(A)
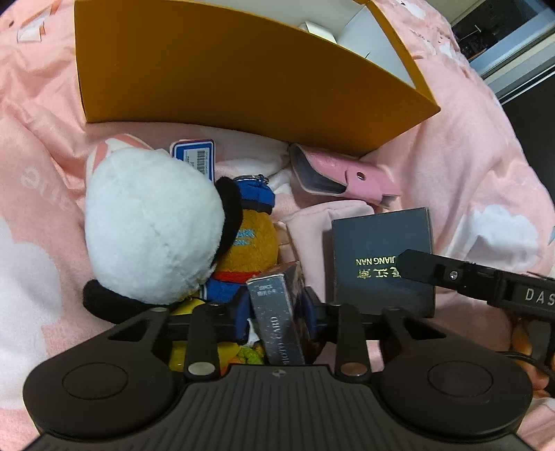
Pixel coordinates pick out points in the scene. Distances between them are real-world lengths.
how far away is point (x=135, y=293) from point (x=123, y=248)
2.2 centimetres
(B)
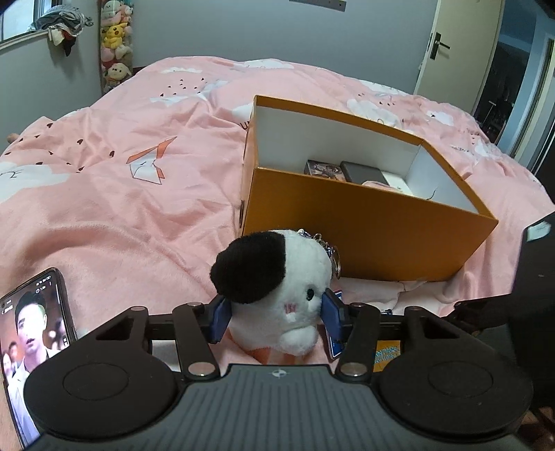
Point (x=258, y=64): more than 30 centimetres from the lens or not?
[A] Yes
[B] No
A
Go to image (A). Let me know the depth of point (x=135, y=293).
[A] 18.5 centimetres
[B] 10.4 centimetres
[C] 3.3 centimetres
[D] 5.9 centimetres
B
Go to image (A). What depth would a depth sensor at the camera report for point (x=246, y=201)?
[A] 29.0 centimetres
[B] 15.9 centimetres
B
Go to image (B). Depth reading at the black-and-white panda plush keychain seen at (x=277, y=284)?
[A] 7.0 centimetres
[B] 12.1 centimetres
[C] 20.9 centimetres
B
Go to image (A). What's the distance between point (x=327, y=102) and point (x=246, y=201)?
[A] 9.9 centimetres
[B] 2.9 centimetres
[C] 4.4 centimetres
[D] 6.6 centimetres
A
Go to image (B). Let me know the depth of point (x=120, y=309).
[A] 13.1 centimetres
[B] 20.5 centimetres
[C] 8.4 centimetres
A
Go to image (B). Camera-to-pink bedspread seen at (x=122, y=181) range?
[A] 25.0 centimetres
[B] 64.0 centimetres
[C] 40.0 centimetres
A
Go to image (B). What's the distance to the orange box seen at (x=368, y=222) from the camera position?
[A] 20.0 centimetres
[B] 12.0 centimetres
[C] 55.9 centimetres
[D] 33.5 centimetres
A
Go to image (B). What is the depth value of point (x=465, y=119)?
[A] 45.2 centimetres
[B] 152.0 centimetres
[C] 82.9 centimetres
C
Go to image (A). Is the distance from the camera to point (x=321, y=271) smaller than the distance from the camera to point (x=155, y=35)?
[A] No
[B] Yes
A
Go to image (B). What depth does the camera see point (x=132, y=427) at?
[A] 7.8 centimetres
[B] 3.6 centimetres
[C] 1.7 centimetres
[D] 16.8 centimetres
B
